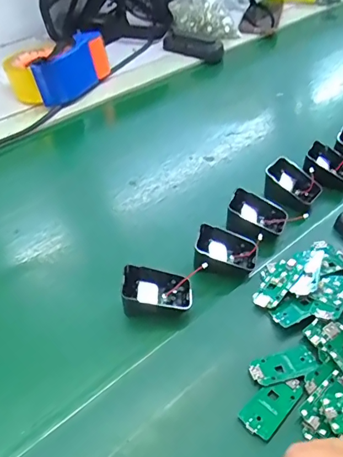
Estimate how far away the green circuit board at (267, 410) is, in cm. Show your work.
Edge pixels: (296, 379), (254, 435)
True size ≈ 6.1 cm
Size in the image = √((296 − 254)² + (435 − 379)²) = 70 px
Focal length ≈ 440 px
Distance = focal length × true size ÷ size in the image = 440 × 6.1 ÷ 70 = 38.3 cm
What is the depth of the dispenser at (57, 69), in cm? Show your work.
Edge pixels: (11, 87), (107, 55)
True size ≈ 16.0 cm
Size in the image = √((107 − 11)² + (87 − 55)²) = 101 px
Distance = focal length × true size ÷ size in the image = 440 × 16.0 ÷ 101 = 69.7 cm
